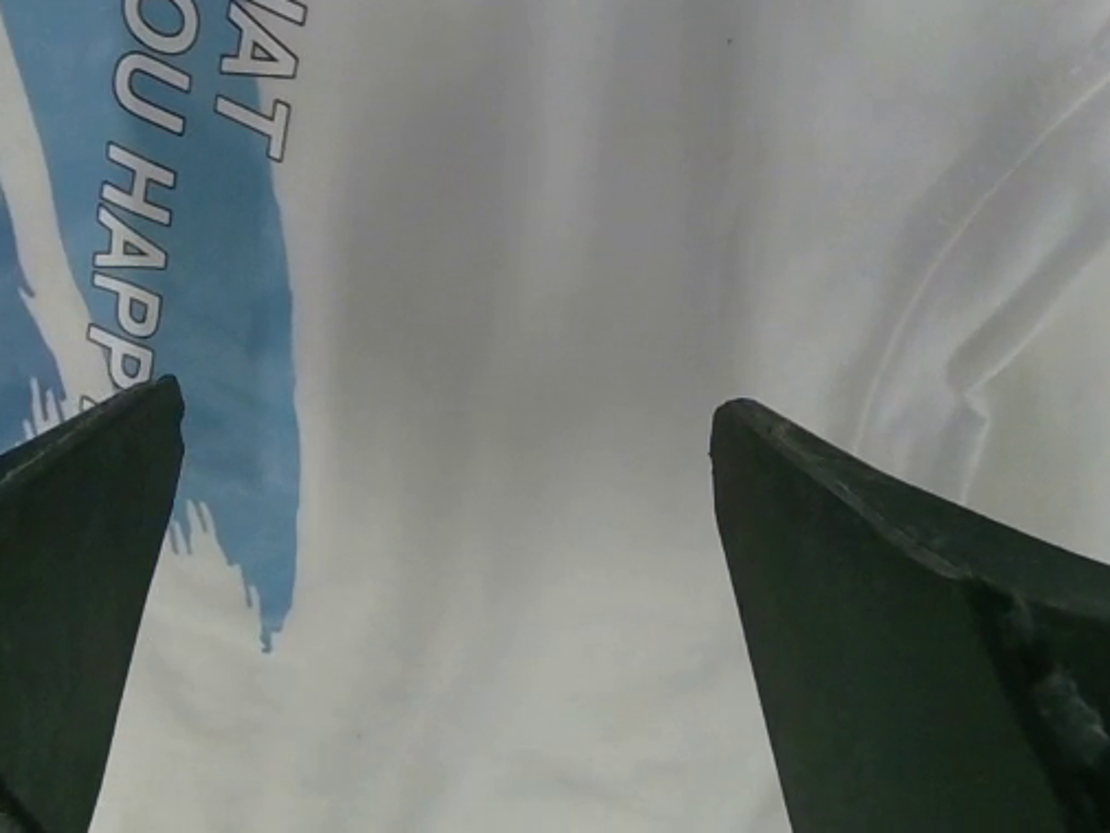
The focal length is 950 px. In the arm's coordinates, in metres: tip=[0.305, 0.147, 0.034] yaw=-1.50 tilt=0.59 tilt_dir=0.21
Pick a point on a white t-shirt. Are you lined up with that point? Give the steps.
White t-shirt: pixel (515, 113)
Going straight down, the gripper lands at: (454, 370)
Error right in the picture ~ 0.010 m
Error up in the picture ~ 0.045 m
Picture right, in the arm's axes = (cos(yaw), sin(yaw)) = (cos(-1.50), sin(-1.50)) = (0.071, -0.997)
Picture up, in the arm's axes = (-sin(yaw), cos(yaw)) = (0.997, 0.071)
Move = error right * picture right + error up * picture up = 0.010 * (0.071, -0.997) + 0.045 * (0.997, 0.071) = (0.046, -0.007) m
Target = tip + move = (0.305, 0.147) + (0.046, -0.007) = (0.351, 0.140) m
Length of the move = sqrt(0.046**2 + (-0.007)**2) = 0.047 m
Lined up (within 0.02 m)? 0.047 >= 0.02, so no
